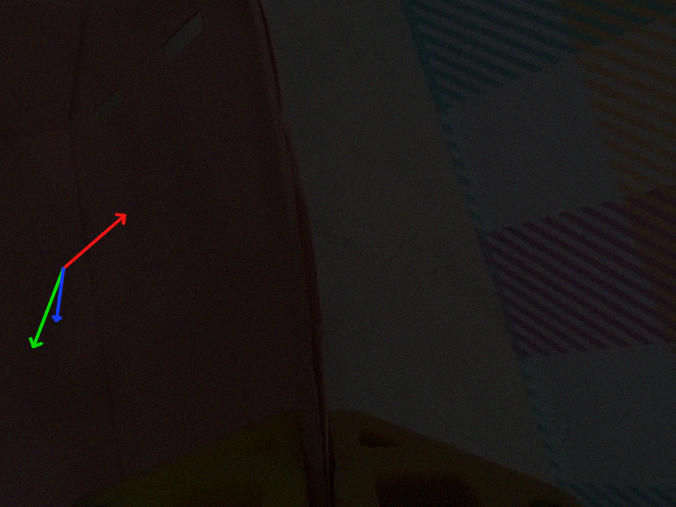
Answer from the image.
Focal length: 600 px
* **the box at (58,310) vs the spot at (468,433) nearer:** the box at (58,310)
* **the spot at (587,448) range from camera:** 39 cm
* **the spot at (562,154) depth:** 36 cm
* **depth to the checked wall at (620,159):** 34 cm
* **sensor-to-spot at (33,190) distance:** 16 cm
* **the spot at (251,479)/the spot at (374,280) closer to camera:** the spot at (251,479)
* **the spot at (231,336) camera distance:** 12 cm
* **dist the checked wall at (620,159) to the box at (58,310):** 30 cm
